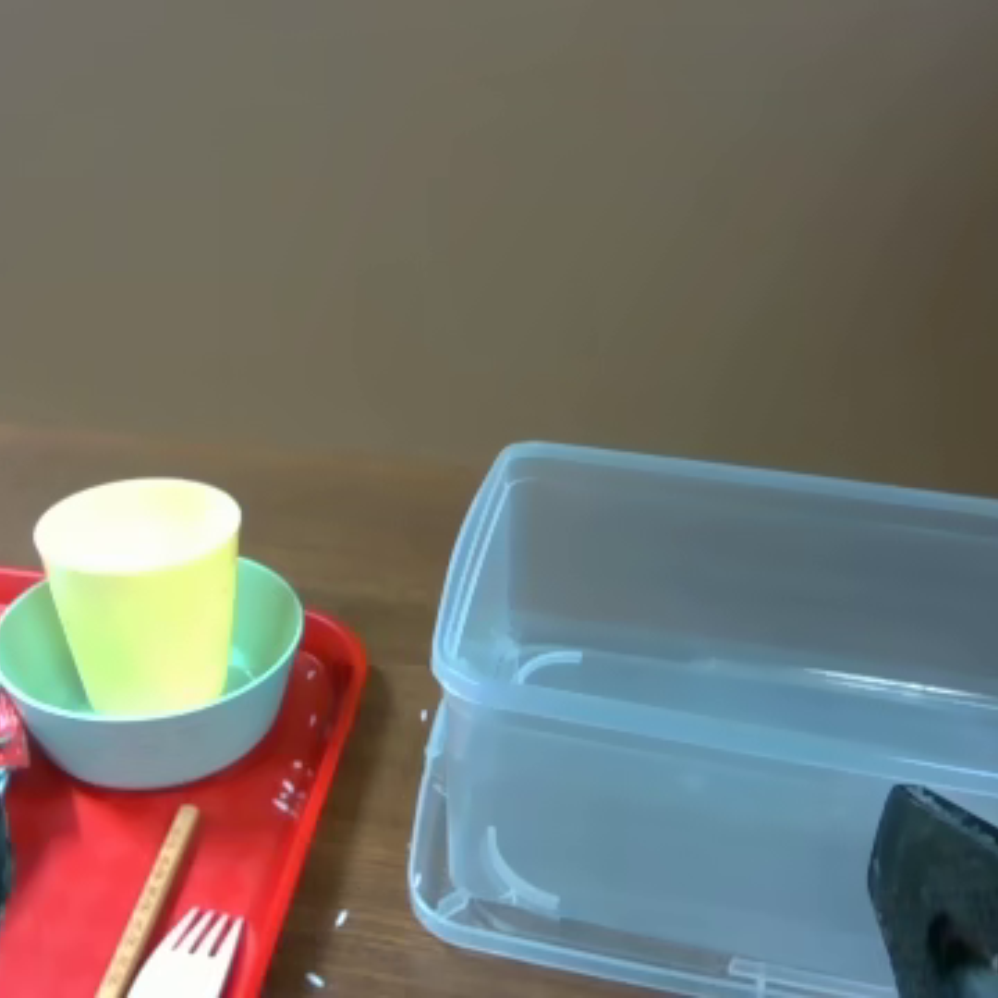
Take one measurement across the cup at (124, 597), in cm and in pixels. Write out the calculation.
Real size ~ 6.5 cm
Edge pixels: (54, 597), (234, 597)
Size in the image = 234 - 54 = 180 px
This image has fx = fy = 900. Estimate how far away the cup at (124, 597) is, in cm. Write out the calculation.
Distance from the camera = focal length * real size / size in the image = 900 * 6.5 / 180 = 32.5 cm
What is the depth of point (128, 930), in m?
0.284
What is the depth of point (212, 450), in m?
0.634
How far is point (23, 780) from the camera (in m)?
0.342
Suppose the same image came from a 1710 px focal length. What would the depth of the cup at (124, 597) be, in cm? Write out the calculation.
Distance from the camera = focal length * real size / size in the image = 1710 * 6.5 / 180 = 61.8 cm
